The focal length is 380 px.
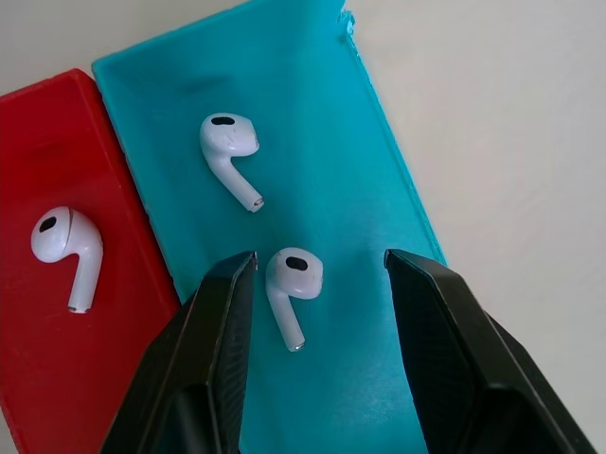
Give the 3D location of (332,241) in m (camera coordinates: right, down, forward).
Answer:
(0.011, 0.005, 0.123)

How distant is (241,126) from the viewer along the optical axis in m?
0.116

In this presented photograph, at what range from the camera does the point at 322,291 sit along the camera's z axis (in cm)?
12.1

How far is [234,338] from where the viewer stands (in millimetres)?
70

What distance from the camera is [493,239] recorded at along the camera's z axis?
129mm

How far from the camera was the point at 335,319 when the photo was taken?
0.119 m

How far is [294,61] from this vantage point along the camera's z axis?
0.128 m

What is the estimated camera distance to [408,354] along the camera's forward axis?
0.277ft

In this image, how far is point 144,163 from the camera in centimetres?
11.1

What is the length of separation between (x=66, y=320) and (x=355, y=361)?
94mm

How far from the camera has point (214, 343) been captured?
6.2cm

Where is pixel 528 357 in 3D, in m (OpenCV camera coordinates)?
(0.038, 0.022, 0.061)

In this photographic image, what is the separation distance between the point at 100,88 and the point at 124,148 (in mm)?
18

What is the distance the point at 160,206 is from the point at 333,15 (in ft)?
0.266

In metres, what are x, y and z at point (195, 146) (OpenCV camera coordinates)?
(-0.035, -0.027, 0.124)

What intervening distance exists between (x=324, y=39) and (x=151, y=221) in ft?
0.275

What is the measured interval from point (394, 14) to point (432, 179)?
0.061 metres

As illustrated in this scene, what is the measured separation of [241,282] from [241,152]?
4.9cm
